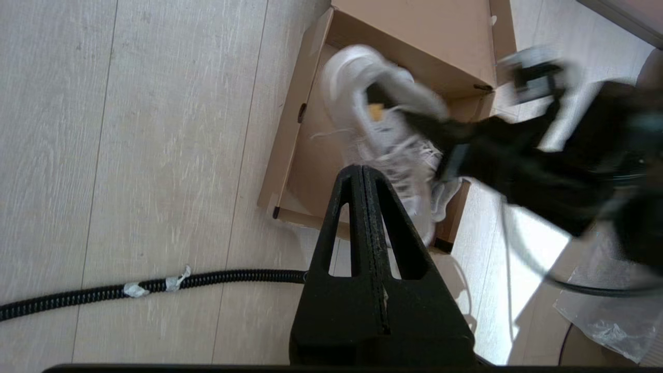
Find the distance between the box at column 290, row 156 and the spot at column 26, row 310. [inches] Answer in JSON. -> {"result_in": 16.7}
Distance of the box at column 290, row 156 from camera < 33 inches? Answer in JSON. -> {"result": true}
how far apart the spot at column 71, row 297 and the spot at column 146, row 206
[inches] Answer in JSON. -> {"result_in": 6.4}
